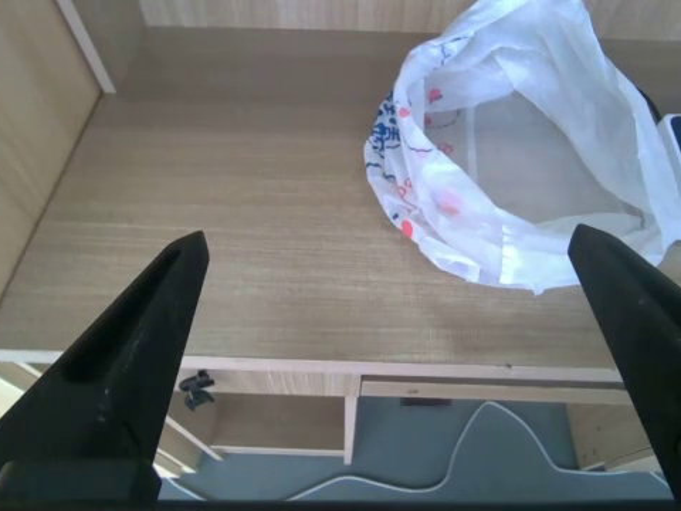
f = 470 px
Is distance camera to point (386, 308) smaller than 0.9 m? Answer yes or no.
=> Yes
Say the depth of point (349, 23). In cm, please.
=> About 61.5 cm
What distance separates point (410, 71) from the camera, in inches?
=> About 17.7 in
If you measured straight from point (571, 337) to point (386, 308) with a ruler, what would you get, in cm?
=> About 15.8 cm
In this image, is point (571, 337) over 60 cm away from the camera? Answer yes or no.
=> No
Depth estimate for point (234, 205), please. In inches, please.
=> About 18.2 in
